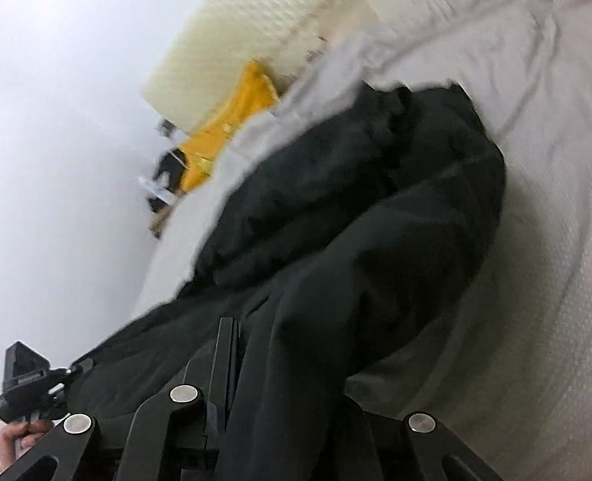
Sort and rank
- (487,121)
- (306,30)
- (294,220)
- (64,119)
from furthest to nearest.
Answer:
(64,119) → (306,30) → (487,121) → (294,220)

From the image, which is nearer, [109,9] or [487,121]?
[487,121]

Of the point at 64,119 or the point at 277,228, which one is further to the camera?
the point at 64,119

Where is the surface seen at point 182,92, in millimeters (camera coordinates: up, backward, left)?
(715, -1467, 521)

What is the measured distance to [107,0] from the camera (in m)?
1.151

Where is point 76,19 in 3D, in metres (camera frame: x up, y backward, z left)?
(1.163, -1.217, 1.077)

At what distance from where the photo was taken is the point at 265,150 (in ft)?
2.928

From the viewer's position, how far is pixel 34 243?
1333 mm

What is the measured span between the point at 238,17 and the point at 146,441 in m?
1.448

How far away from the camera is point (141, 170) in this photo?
193.3 cm

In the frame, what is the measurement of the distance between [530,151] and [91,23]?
1866 mm

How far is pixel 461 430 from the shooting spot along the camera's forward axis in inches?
8.15

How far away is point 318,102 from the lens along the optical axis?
0.829 metres

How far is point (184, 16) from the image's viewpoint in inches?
48.05

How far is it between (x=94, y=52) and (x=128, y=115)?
44.2cm

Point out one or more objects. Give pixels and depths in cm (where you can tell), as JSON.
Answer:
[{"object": "cream headboard", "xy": [274, 0], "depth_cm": 107.6}, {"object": "yellow garment", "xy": [223, 135]}]

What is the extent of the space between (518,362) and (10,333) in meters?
1.748

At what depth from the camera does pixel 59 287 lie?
1.369 metres
